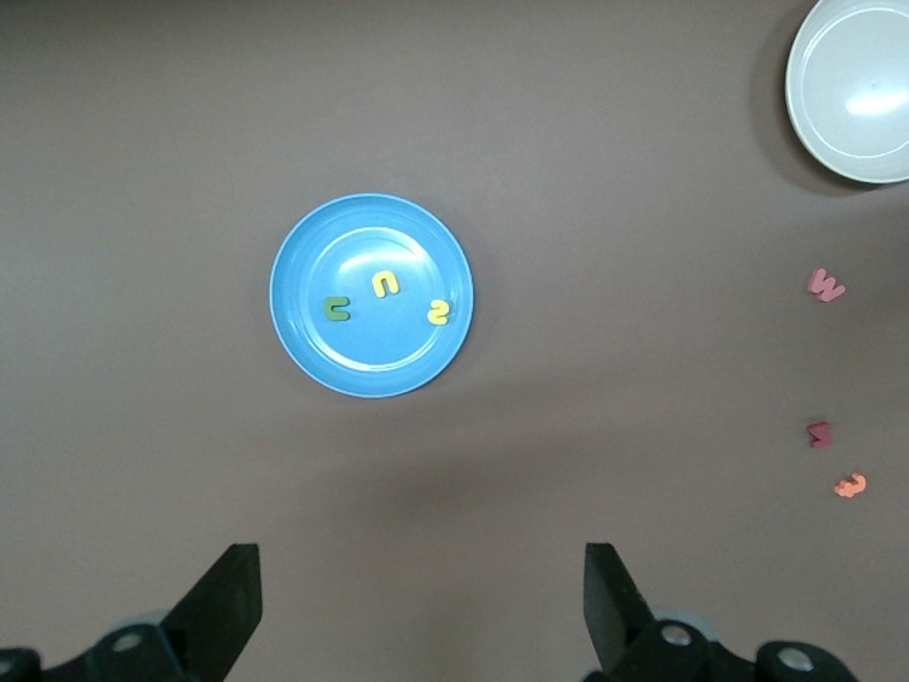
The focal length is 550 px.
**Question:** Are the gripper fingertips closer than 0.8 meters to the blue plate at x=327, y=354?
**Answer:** Yes.

